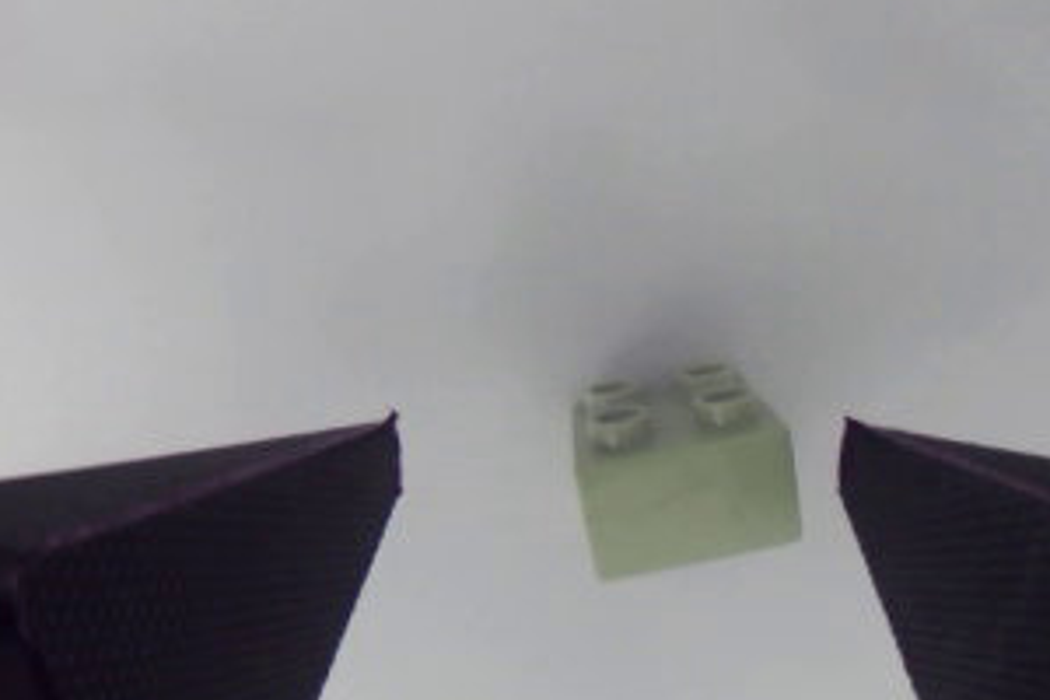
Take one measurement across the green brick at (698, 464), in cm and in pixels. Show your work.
Physical size ≈ 3.1 cm
Endpoints: (579, 487), (793, 446)
Size in the image = √((793 - 579)² + (487 - 446)²) = 218 px
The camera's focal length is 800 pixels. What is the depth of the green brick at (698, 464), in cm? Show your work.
Distance from the camera = focal length × physical size / size in the image = 800 × 3.1 / 218 = 11.4 cm
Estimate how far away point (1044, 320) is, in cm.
14.6
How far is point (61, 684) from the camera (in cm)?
3.7
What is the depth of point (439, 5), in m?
0.132
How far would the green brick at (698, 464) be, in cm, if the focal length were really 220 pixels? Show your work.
Distance from the camera = focal length × physical size / size in the image = 220 × 3.1 / 218 = 3.1 cm
